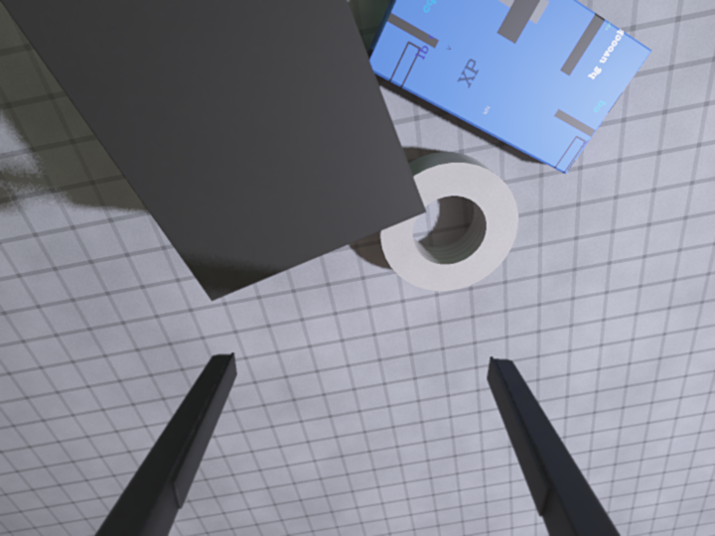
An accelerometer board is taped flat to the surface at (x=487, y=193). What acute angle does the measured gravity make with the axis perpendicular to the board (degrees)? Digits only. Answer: 0
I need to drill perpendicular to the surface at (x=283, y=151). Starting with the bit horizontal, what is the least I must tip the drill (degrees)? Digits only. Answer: 90
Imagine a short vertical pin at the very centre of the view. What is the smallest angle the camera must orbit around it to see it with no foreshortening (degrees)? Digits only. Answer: 62
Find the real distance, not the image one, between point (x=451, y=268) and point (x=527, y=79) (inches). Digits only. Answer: 3
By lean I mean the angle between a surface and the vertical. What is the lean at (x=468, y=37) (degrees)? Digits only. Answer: 90
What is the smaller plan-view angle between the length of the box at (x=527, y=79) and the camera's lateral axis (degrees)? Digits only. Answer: 26
